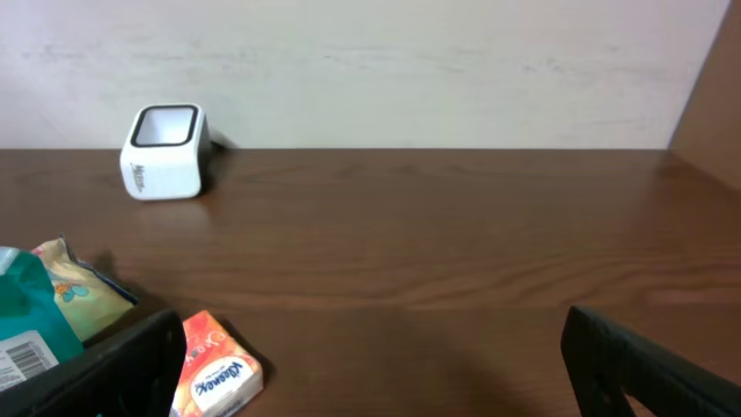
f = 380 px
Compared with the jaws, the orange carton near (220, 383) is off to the left.
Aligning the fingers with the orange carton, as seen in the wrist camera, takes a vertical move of 12 cm down.
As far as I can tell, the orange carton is 23 cm from the camera.
